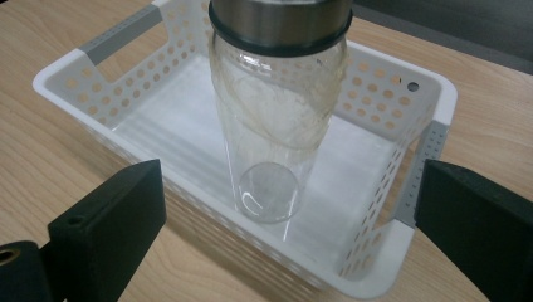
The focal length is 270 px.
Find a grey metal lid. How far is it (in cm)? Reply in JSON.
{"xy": [270, 28], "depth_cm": 8.2}
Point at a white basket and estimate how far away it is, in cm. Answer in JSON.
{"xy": [148, 112], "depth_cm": 27.4}
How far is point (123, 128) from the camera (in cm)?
26.2
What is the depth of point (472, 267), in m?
0.070
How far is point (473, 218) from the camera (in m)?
0.069
